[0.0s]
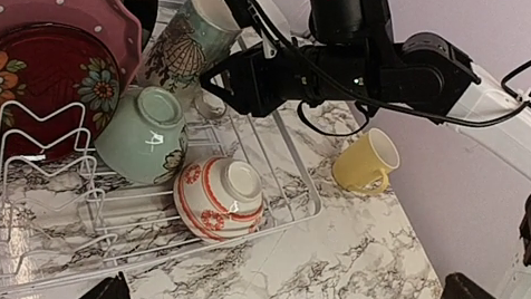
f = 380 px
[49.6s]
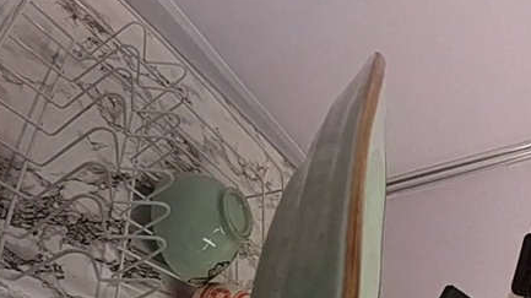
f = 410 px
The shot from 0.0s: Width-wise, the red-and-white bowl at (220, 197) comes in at 9 cm.
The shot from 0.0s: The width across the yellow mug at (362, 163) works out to 12 cm.
